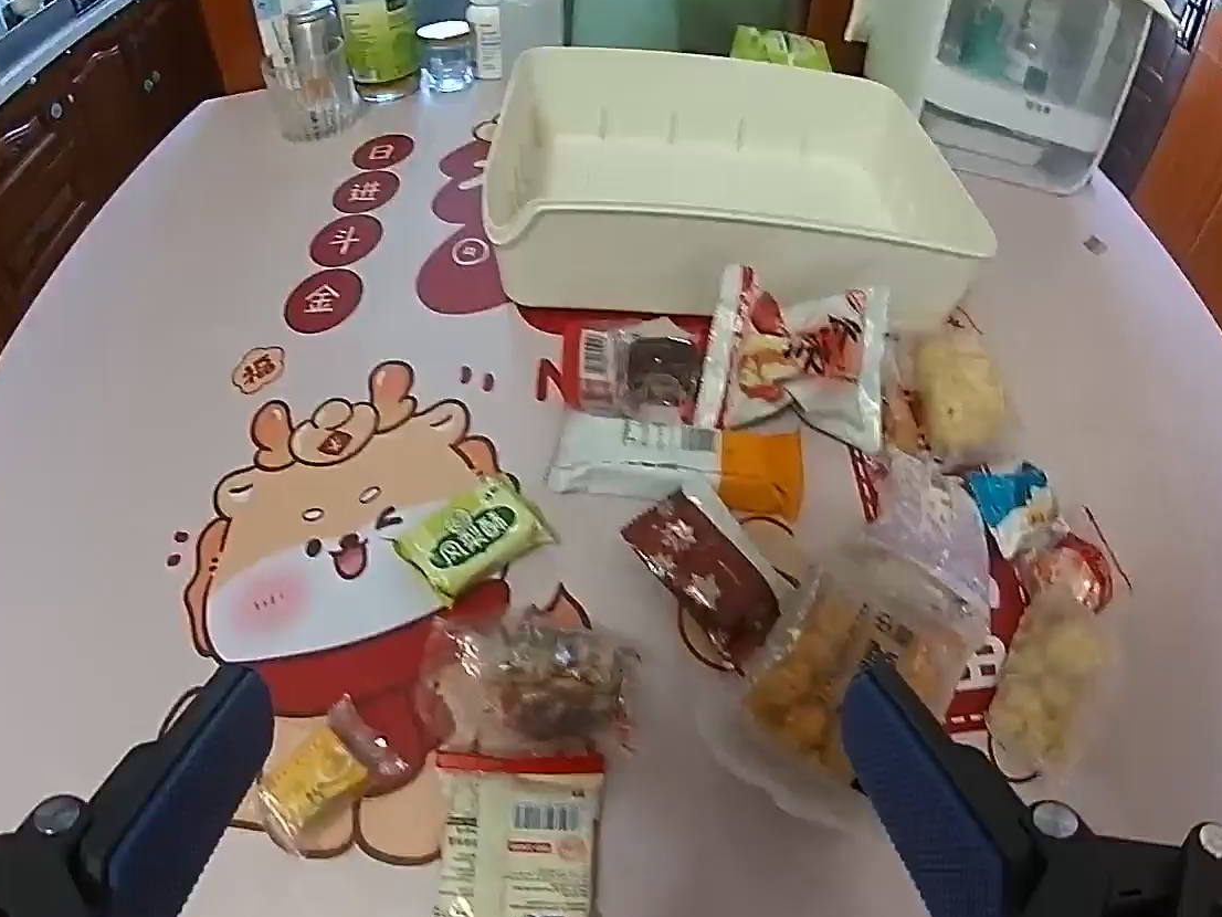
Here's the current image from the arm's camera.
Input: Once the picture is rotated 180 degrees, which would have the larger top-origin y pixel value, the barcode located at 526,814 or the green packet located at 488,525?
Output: the green packet
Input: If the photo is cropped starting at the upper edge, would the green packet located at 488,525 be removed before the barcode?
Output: yes
